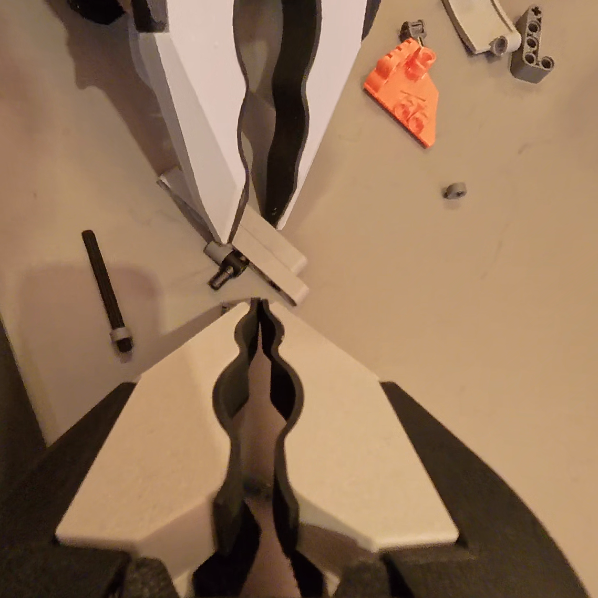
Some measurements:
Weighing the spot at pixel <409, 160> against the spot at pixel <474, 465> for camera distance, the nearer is the spot at pixel <474, 465>.
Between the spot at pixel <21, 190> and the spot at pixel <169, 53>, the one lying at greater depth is the spot at pixel <21, 190>.
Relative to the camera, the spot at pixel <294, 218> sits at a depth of 6.9 in.
